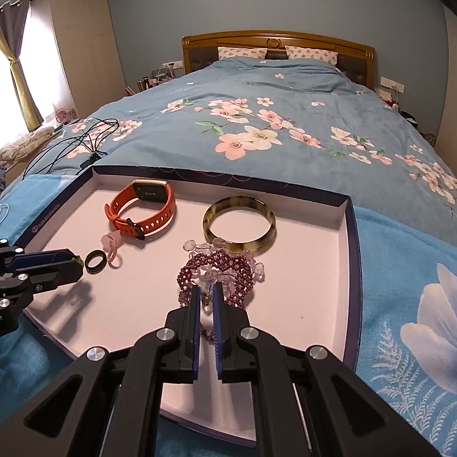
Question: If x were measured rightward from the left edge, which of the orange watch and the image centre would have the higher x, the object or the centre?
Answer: the centre

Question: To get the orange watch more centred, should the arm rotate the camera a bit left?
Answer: yes

